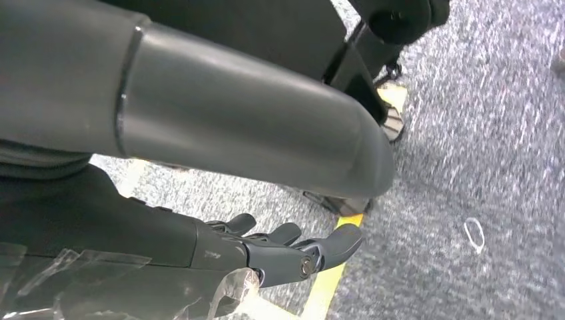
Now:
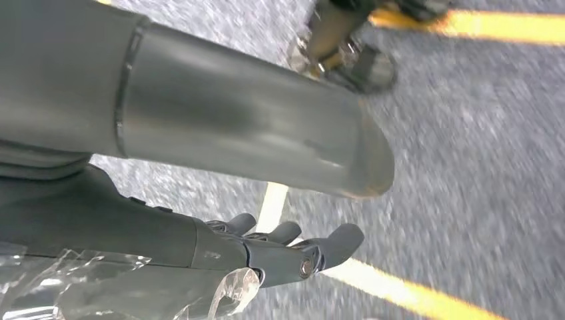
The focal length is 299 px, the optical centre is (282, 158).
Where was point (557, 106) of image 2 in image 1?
[466, 258]
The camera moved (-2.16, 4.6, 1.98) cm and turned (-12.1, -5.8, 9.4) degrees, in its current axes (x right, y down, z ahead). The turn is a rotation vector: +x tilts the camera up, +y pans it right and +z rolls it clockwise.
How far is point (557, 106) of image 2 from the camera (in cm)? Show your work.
Same point in image 1: (466, 258)
Lens distortion: small
With the camera's turn undone = (466, 258) rotated by (12.1, 5.8, -9.4) degrees = (512, 162)
Parallax in y = 162 - 106 = 56 px
Pixels from centre = 162 - 158 = 4 px
Depth = (focal length × move down - pixels from centre × move ahead) / parallax = (299 × 4.6 - 4 × 1.98) / 56 = (1375.4 - 7.92) / 56 = 1367.48 / 56 = 24.4 cm
